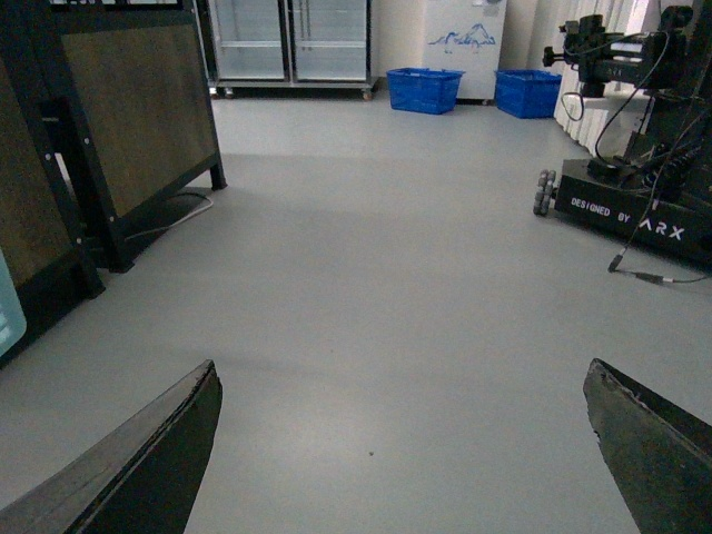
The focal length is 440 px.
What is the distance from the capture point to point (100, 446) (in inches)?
2.69

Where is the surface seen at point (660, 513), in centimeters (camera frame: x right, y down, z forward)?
(5.4, 4.3, 7.8)

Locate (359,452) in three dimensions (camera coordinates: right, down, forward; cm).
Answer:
(0.6, 29.0, 71.1)

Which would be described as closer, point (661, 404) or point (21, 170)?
point (661, 404)

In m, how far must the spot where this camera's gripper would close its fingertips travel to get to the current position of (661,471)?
0.053

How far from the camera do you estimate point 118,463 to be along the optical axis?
0.069 metres

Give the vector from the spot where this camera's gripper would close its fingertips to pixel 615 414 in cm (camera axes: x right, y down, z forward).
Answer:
(4.4, 0.6, -1.3)

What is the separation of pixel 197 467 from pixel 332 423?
714 mm

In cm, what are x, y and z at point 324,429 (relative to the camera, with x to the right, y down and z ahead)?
(-5.4, 26.7, 74.9)

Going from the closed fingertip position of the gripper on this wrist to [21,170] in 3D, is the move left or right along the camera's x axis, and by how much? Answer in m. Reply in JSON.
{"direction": "left", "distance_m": 0.678}

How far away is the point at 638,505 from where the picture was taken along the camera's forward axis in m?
0.081

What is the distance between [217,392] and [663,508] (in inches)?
3.48

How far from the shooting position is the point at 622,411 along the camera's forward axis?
85 millimetres

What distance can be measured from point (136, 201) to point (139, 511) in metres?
1.314

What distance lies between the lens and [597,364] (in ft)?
0.315

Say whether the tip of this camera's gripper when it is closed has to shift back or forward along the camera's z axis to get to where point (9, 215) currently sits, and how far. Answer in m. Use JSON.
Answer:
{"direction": "forward", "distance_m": 0.754}

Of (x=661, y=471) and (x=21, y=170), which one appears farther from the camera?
(x=21, y=170)

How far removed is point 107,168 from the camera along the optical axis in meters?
1.103

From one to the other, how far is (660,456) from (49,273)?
3.712 feet

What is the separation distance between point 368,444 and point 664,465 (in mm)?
694

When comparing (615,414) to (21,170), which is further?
(21,170)

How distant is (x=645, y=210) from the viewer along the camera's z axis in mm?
1164

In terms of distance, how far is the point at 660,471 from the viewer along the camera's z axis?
0.077 meters

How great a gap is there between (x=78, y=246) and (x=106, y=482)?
3.771ft

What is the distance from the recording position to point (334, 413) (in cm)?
78.0
